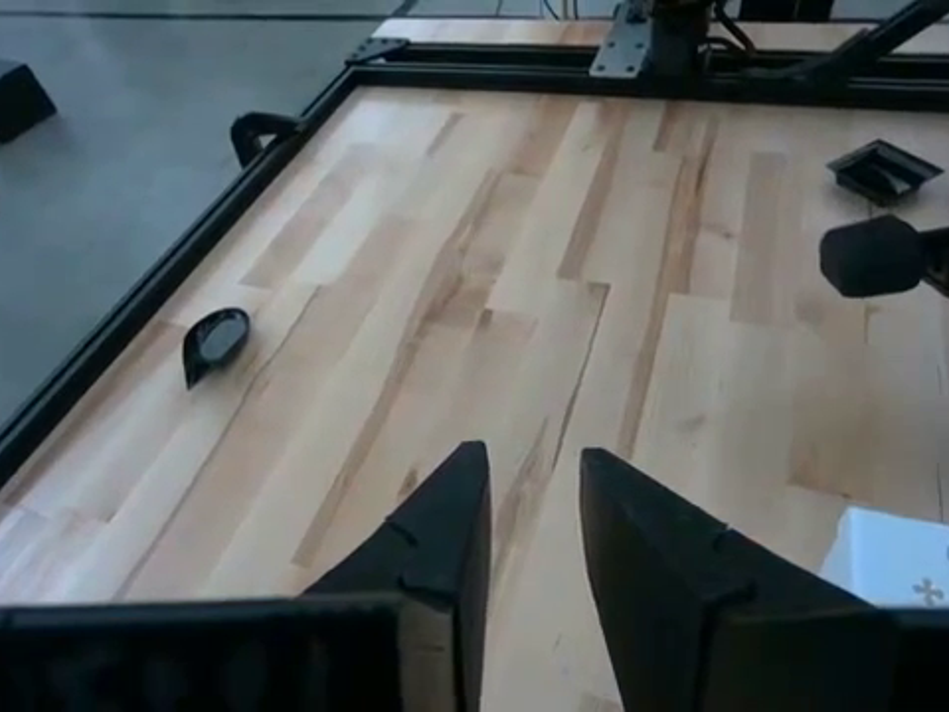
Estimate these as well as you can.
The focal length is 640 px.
Cropping away the half of the image with the teardrop-shaped plate near column 214, row 339, which half would be kept, left or right? Right
Suppose the image were accidentally flipped top-to-bottom. On which side of centre would the teardrop-shaped plate near column 214, row 339 then be, left or right? Left
